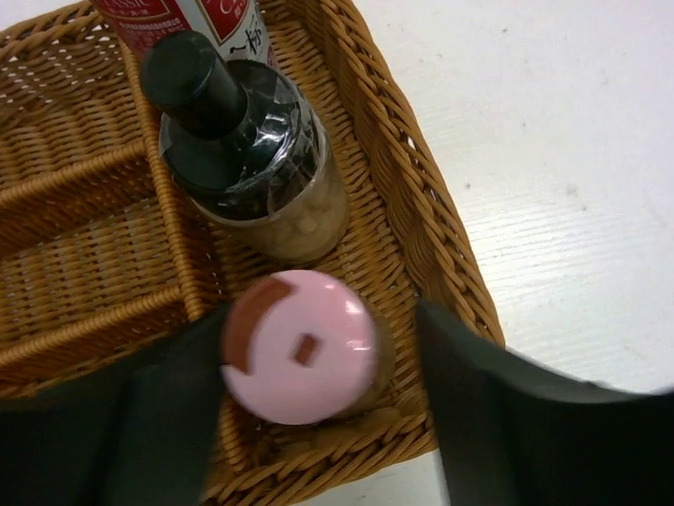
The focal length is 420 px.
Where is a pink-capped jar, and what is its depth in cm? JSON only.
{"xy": [310, 357], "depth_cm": 11.1}
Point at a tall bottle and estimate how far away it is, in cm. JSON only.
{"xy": [244, 142], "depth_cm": 13.8}
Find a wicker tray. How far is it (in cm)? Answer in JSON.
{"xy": [111, 260], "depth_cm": 26.0}
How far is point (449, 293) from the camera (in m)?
0.19
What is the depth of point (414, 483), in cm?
22.0
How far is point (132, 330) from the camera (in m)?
0.22
